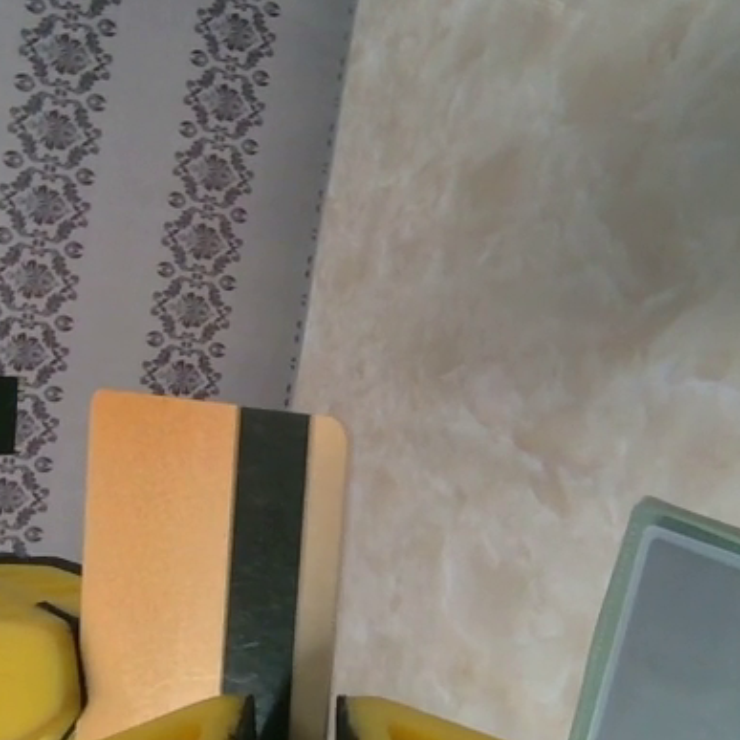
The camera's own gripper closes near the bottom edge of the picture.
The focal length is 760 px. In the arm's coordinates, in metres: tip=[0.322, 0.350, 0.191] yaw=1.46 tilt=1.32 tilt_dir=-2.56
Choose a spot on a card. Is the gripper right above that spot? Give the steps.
Card: pixel (217, 555)
Going straight down, the gripper lands at: (298, 732)
Gap right in the image ≈ -0.004 m
Gap up in the image ≈ 0.023 m
Image right, in the arm's axes = (cos(yaw), sin(yaw)) = (cos(1.46), sin(1.46)) = (0.111, 0.994)
Image up, in the arm's axes = (-sin(yaw), cos(yaw)) = (-0.994, 0.111)
Move = gap right × image right + gap up × image up = -0.004 × (0.111, 0.994) + 0.023 × (-0.994, 0.111) = (-0.023, -0.001) m
New position = tip + move = (0.322, 0.350) + (-0.023, -0.001) = (0.299, 0.349) m
Length of the move = √((-0.023)² + (-0.001)²) = 0.023 m
Lined up (within 0.02 m)? 0.023 ≥ 0.02, so no
